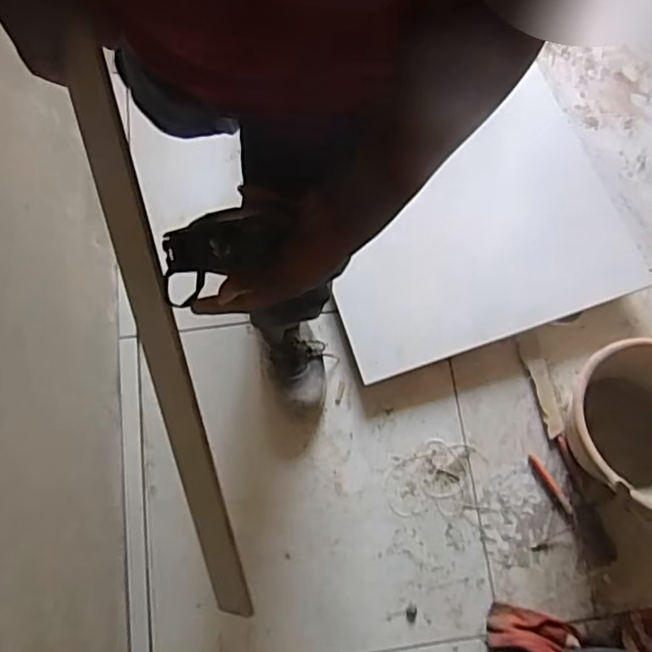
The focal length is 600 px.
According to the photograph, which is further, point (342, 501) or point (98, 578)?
point (342, 501)

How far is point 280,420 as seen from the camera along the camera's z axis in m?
1.222

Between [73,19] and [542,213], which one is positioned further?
[542,213]

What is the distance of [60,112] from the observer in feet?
3.432

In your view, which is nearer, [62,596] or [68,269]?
[62,596]

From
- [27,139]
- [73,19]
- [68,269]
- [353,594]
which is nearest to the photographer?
[73,19]

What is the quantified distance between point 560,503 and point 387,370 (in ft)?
1.382

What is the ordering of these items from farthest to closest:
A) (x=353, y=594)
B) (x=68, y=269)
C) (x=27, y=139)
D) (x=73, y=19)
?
(x=353, y=594)
(x=68, y=269)
(x=27, y=139)
(x=73, y=19)

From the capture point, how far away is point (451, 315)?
48.94 inches

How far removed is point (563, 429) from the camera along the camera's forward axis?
1.215 m

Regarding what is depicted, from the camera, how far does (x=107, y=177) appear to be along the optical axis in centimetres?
47.1

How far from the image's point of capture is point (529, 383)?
48.66 inches

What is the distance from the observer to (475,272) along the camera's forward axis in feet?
4.202

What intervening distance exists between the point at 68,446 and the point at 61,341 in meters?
0.162

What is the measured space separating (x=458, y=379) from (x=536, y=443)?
0.195 metres

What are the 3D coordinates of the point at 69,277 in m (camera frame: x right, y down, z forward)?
(-0.433, -0.085, 1.014)

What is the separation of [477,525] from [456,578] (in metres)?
0.103

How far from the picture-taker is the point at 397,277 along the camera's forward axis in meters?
1.234

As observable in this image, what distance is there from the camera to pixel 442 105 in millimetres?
410

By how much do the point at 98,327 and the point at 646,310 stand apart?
1.119 meters

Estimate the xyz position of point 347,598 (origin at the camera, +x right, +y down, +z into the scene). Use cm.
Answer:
(4.2, 49.4, 116.2)

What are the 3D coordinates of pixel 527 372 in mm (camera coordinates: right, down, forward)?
(415, 92, 1240)

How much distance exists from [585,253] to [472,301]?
285 mm
